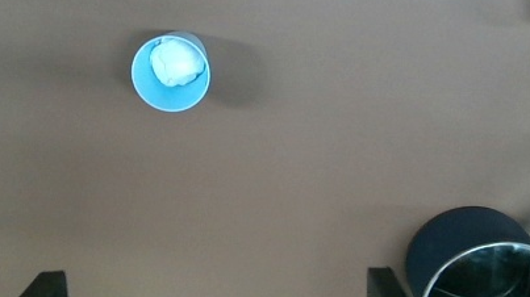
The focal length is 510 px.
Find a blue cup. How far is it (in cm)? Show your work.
Position in the image: (163, 97)
Edges: (132, 71), (209, 71)
Size in pixels = 209 − 132 = 77 px
Physical size ≈ 8.3 cm
Distance from the camera = focal length × physical size ÷ size in pixels = 510 × 8.3 ÷ 77 = 55.0 cm
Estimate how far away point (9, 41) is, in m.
0.577
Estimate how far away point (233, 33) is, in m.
0.571
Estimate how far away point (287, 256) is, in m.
0.657
